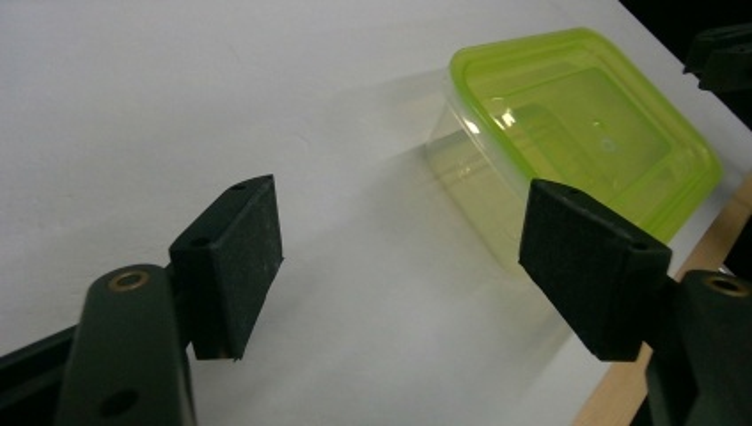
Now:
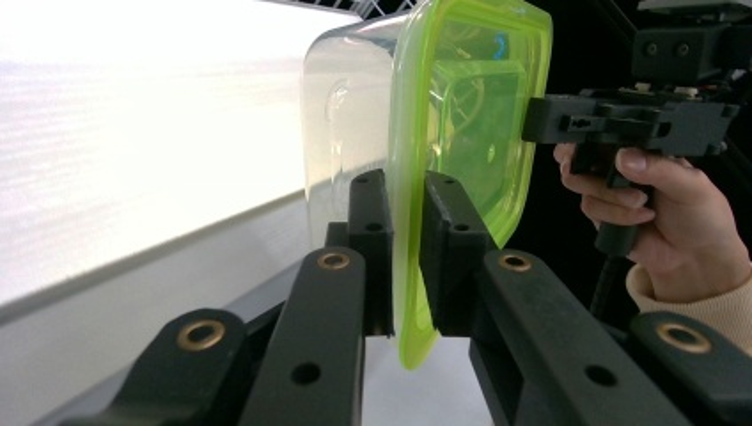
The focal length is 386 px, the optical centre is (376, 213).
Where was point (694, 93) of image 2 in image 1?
out of view
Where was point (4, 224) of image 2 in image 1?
out of view
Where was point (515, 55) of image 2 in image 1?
moved
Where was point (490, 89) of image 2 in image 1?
moved
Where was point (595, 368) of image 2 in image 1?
on the gripper
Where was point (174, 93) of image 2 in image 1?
out of view
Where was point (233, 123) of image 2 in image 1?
out of view
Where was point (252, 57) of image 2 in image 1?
out of view
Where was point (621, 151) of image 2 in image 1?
out of view
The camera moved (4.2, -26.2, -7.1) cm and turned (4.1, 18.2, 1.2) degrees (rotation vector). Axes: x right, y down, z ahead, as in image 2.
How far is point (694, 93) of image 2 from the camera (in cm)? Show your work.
Match in image 1: out of view, so can't triangulate
Depth ≈ 24.6 cm
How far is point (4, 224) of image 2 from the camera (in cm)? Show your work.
Match in image 1: out of view, so can't triangulate
Depth ≈ 27.7 cm
